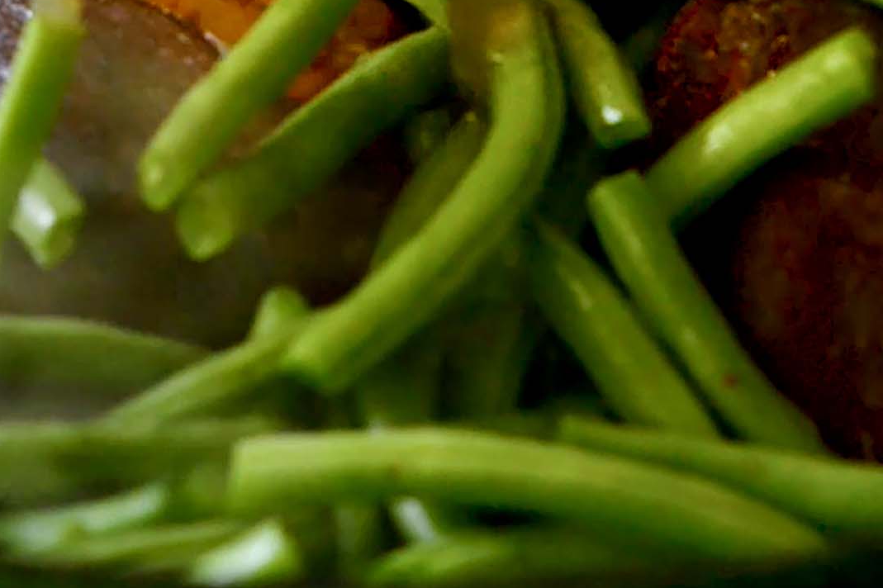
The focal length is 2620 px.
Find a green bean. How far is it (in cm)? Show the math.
Pixel: (513, 489)
Edge pixels: (232, 453), (816, 533)
Apparent span = √((816 - 232)² + (533 - 453)²) = 589 px
True span ≈ 7.5 cm
Distance from the camera = focal length × true span / apparent span = 2620 × 7.5 / 589 = 33.4 cm
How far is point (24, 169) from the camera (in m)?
0.36
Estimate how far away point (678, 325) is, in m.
0.37
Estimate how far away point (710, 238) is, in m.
0.42
